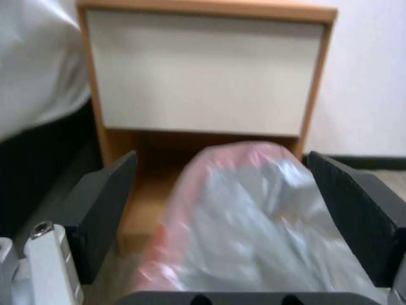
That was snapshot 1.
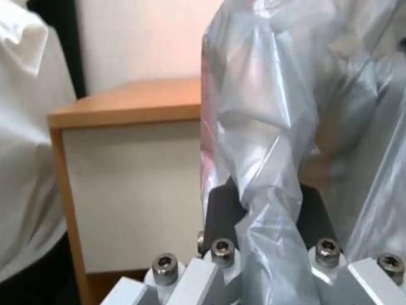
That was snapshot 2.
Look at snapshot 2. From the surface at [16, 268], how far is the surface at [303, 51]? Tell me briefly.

Straight line: 15.4 in.

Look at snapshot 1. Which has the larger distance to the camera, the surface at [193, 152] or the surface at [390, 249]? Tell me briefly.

The surface at [193, 152] sits farther back.

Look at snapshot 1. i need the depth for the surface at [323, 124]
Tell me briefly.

About 29.4 in from the camera.

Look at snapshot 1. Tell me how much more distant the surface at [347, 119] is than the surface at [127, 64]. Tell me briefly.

I'd say 16.1 in.

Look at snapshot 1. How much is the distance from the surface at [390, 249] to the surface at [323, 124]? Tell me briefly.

30.5 in or so.

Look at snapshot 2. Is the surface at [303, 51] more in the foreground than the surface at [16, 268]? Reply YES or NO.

YES

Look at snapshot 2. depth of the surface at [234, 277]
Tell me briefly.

3.6 in or so.

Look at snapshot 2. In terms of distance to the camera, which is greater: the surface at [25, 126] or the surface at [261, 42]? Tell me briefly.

It's the surface at [25, 126].

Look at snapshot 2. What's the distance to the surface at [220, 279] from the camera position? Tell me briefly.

Around 3.5 in.

